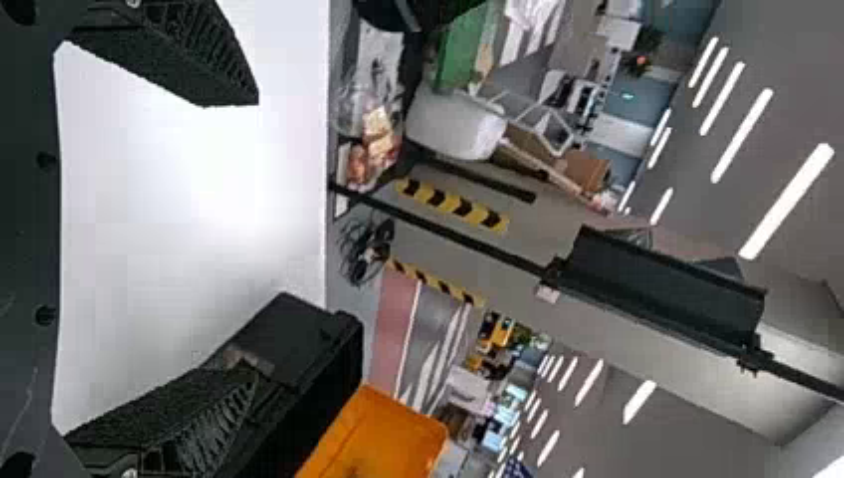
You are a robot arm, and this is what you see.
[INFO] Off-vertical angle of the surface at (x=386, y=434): 8 deg
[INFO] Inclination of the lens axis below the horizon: 17 deg
